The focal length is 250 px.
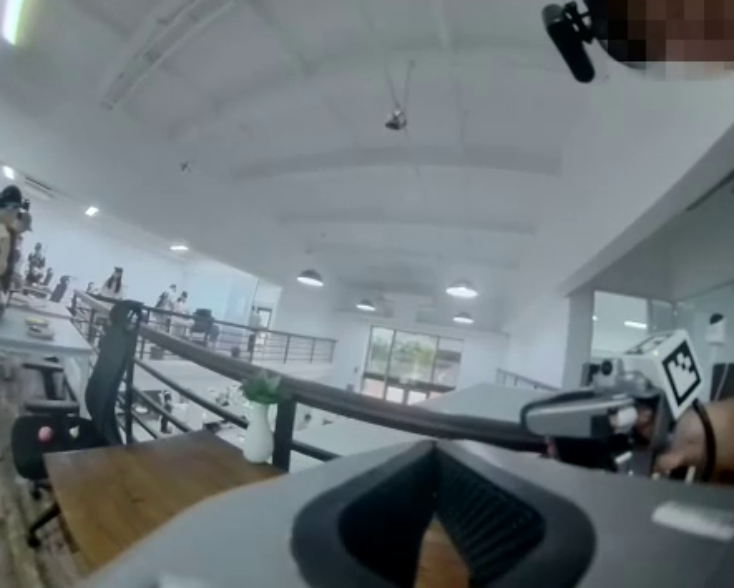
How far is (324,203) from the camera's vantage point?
15.918 ft

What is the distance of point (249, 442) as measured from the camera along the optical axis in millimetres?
710

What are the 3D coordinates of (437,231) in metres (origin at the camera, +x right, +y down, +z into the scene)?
(1.325, -1.224, 4.649)

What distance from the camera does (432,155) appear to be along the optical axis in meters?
3.070

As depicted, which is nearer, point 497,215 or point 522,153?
point 522,153

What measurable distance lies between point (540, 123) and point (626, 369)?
308.8cm

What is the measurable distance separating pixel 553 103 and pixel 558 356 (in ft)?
9.820

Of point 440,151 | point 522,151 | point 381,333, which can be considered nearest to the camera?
point 522,151

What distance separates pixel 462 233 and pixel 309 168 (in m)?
2.902

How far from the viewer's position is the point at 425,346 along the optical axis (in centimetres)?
587.1

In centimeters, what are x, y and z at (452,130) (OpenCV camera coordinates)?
(91.5, -194.6, 257.4)

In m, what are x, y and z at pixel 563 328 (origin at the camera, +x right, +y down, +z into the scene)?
(2.544, 0.407, 2.614)

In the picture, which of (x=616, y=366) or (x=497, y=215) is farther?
(x=497, y=215)

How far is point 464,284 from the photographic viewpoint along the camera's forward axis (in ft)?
13.098

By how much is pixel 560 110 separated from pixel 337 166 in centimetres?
302.0

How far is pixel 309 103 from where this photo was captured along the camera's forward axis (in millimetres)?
2636

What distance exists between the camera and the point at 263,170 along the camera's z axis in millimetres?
4106

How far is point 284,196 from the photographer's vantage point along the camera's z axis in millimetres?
4848

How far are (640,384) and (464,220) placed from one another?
4.646 m

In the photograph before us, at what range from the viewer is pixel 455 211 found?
4127 millimetres

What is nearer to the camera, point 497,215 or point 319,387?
point 319,387

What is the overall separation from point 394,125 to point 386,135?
1268 millimetres

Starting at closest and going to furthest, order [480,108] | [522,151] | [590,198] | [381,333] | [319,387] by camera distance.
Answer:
[319,387] < [590,198] < [480,108] < [522,151] < [381,333]
